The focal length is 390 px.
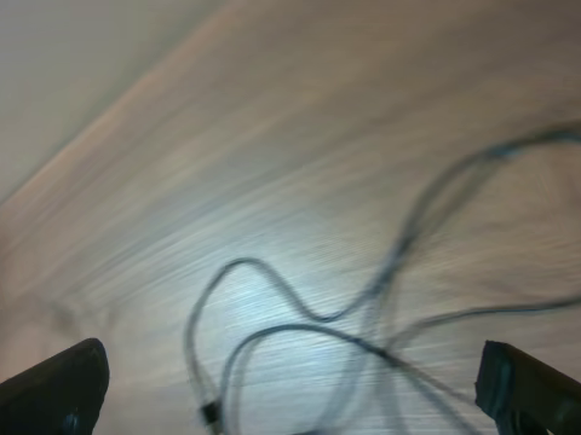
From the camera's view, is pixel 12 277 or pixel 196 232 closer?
pixel 196 232

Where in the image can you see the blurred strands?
(315, 326)

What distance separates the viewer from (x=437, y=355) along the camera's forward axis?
25.3 centimetres

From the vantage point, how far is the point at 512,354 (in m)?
0.08

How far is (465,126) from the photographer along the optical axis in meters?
0.26

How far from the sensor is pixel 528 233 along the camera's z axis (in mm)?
232

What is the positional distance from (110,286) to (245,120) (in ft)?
0.89

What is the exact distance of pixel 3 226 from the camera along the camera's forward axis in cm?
72.3

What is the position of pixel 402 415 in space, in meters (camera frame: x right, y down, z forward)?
(0.075, 0.132, 0.260)

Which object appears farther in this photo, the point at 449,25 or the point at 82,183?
the point at 82,183

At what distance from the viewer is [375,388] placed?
27.3 centimetres

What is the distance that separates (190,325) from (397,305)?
0.22 meters

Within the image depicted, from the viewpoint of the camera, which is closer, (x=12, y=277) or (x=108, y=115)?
(x=108, y=115)

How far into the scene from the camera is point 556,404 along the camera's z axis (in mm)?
69

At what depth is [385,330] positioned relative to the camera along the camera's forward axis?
27.6 centimetres

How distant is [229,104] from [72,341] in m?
0.38

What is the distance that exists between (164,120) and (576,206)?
41.8cm

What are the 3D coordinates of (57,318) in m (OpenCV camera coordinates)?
(-0.326, 0.142, 0.554)
